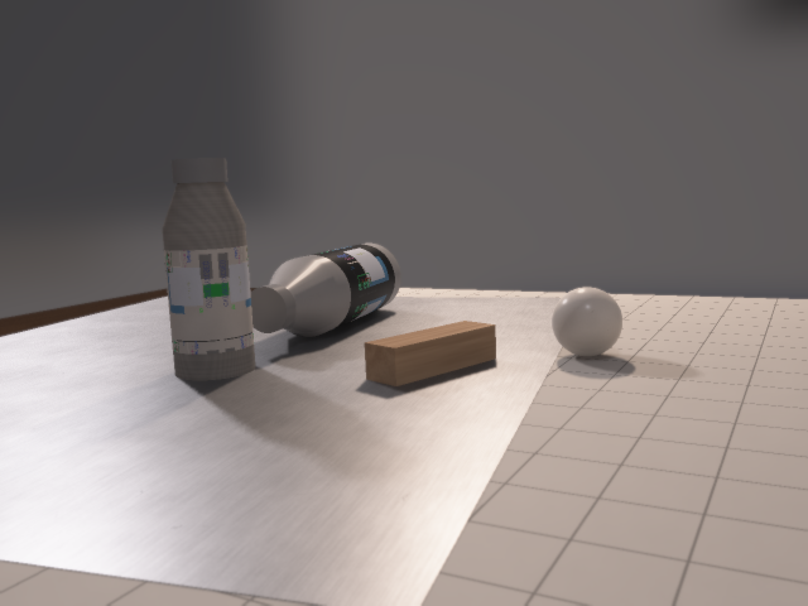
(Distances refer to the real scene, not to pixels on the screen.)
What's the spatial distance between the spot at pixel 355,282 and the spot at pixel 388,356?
About 16 cm
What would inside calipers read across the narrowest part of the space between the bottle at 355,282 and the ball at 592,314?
About 15 cm
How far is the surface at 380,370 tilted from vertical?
About 0°
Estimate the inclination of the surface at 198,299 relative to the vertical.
About 0°
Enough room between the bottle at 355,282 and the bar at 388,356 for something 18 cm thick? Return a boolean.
False
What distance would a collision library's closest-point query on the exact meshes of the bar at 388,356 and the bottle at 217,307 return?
About 7 cm
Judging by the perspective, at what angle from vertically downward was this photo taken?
About 81°
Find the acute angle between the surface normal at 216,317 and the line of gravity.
About 90°
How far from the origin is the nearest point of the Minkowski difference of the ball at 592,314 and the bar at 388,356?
About 3 cm
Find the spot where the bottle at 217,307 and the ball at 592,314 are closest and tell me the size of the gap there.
About 17 cm
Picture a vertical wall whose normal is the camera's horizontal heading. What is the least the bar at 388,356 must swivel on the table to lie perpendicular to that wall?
About 47°
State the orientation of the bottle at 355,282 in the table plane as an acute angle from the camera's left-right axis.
About 70°
